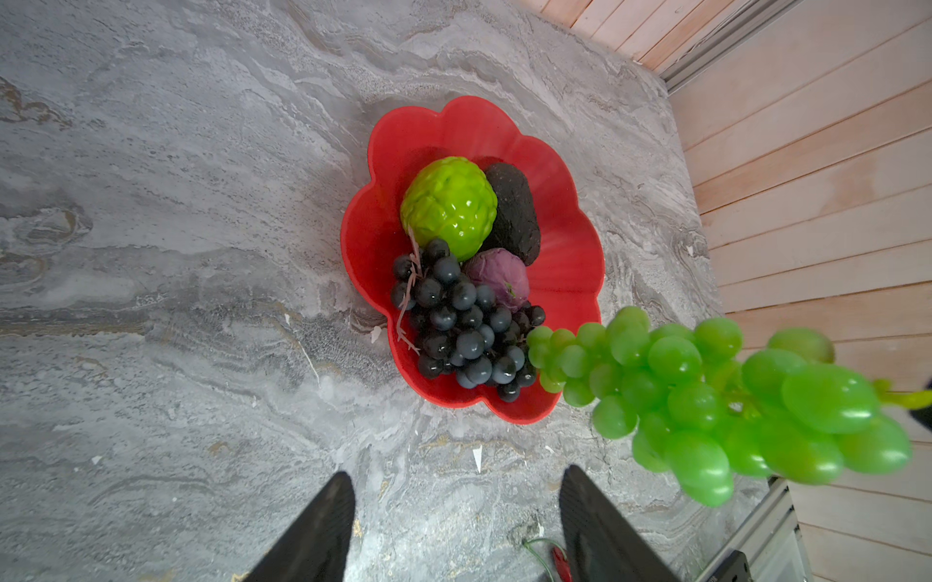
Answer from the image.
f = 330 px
<question>Quick one: in the image, is the red fruit bowl at pixel column 415, row 136 down or up from the purple-pink wrinkled ball at pixel column 496, row 269?</question>
<answer>Up</answer>
<question>In this view, is the purple-pink wrinkled ball at pixel column 496, row 269 located to the right of the fingertips? Answer yes or no.</question>
<answer>Yes</answer>
<question>From the gripper's fingertips, is the lime-green bumpy ball at pixel column 451, row 201 at most 0.3 meters away in a straight line? Answer yes or no.</question>
<answer>Yes</answer>
<question>Which lateral direction should the end effector move to get clear of the red fruit bowl at pixel column 415, row 136?</question>
<answer>Right</answer>
